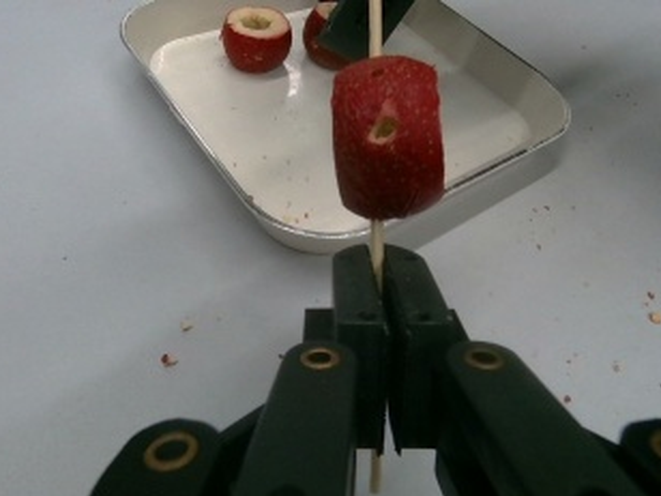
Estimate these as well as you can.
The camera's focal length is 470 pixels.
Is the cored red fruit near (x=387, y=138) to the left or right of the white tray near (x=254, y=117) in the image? Right
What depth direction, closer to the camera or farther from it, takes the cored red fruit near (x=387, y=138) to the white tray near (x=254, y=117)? Farther
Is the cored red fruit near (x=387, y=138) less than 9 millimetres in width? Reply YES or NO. NO
